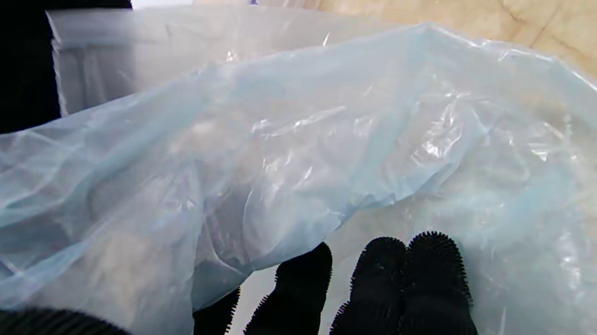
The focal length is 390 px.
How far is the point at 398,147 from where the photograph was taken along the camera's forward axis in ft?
0.48

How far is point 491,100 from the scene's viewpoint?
0.15 m

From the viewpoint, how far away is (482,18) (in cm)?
17.0

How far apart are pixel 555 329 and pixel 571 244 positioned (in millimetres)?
26

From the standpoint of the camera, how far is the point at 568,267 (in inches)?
5.05

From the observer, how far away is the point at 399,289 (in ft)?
0.37

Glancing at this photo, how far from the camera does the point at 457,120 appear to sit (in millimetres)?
149

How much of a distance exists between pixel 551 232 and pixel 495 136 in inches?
1.36

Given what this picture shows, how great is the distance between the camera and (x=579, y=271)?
126 millimetres

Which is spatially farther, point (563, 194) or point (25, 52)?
point (563, 194)

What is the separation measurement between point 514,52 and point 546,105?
0.074ft

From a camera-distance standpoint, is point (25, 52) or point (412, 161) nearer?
point (25, 52)

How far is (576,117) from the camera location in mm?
135

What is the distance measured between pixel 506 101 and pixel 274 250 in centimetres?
9.4

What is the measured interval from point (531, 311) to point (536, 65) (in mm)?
80

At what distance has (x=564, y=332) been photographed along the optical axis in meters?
0.12

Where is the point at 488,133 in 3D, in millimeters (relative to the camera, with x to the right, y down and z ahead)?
(64, -12, 146)

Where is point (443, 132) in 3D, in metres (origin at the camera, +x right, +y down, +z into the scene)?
(0.051, -0.013, 0.149)

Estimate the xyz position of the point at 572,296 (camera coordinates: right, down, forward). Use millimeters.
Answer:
(78, 37, 125)

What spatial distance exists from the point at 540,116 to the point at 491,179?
0.03 m

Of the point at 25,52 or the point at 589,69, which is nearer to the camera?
the point at 25,52
